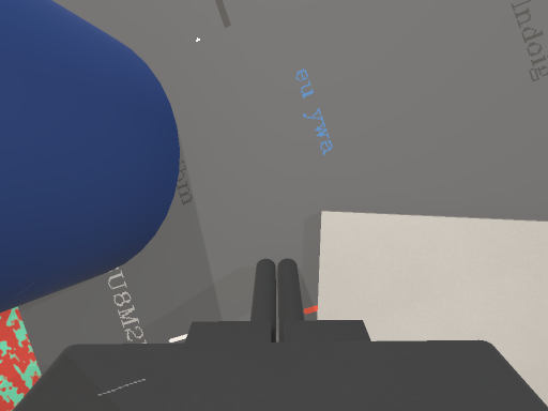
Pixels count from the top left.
- Measure the spot at pixel <101, 186> to the tile near <441, 282>, straight line.
[A] 60 millimeters [B] 25 millimeters [C] 94 millimeters [D] 39 millimeters
- C
- Measure the spot at pixel <392, 5> to the spot at pixel <302, 181>, straight line.
[A] 28 millimeters [B] 56 millimeters
- B
- Measure the spot at pixel <514, 142> to the spot at pixel <414, 4>, straight line.
[A] 48 millimeters [B] 28 millimeters
- A
- Can you tell how far the tile near <441, 282> is from the camera?
[A] 157 millimeters [B] 107 millimeters
- B
- Along the viewing direction, how far away is the spot at pixel <514, 142>?
[A] 161 millimeters [B] 104 millimeters
- B
- Depth of the spot at pixel <392, 5> from the viewer?
[A] 184 millimeters [B] 313 millimeters [C] 108 millimeters [D] 63 millimeters
- C
- What's the distance to the spot at pixel <243, 147> from the camera position?
[A] 227 millimeters [B] 119 millimeters
- B
- Of the spot at pixel <101, 186> and the spot at pixel <240, 150>, which one is farther from the camera?
[A] the spot at pixel <240, 150> [B] the spot at pixel <101, 186>
- A
